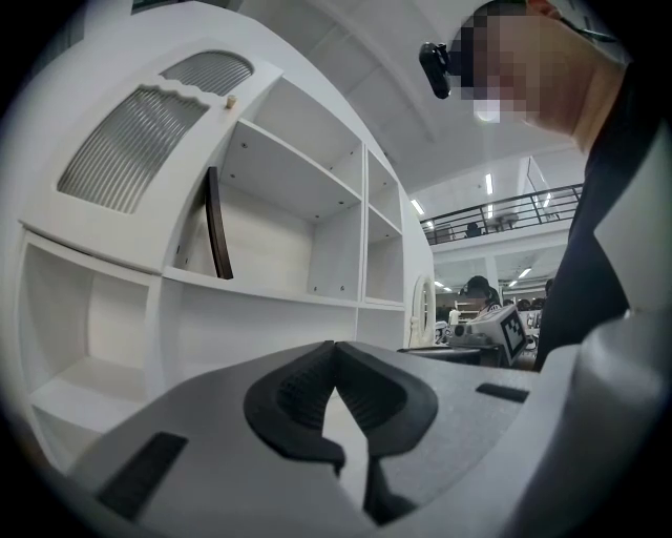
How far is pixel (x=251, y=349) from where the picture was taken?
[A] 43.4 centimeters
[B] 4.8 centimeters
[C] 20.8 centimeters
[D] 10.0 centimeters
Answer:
A
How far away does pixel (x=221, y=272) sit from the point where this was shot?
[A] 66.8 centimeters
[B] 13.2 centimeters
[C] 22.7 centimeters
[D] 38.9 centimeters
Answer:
C
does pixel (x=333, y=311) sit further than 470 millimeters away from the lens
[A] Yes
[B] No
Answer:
A
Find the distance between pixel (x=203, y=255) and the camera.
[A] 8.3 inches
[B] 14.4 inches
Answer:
B
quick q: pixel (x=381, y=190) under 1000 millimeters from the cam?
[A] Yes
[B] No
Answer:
A
